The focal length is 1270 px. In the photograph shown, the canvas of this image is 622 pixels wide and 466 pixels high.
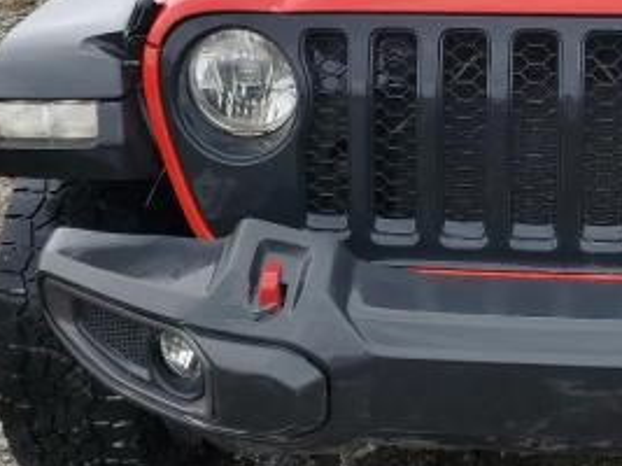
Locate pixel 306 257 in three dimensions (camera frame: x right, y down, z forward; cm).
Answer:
(-1, 4, 205)

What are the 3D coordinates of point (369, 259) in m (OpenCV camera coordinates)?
(0.10, 0.05, 2.21)

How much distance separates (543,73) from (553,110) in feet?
0.21

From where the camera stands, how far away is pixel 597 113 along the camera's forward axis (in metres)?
2.07

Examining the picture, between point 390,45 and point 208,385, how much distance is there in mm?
625

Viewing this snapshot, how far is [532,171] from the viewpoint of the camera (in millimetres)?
2126

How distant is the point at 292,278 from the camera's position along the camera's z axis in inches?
79.9

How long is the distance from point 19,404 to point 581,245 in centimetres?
115

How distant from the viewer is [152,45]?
225 cm

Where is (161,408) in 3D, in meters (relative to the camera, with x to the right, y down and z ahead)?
(-0.24, 0.29, 2.17)

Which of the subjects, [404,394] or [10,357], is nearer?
[404,394]

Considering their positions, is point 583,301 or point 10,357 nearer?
point 583,301

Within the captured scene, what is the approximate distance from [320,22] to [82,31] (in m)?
0.54

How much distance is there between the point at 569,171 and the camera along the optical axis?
2.09m

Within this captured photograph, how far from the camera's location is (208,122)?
2.23m

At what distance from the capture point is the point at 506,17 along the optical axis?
2.05m

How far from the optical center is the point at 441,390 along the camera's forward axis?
1.95m

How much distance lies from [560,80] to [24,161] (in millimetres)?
973

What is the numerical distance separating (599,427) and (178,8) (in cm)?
99

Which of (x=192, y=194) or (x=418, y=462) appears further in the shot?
(x=418, y=462)

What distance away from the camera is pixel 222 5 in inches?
84.3
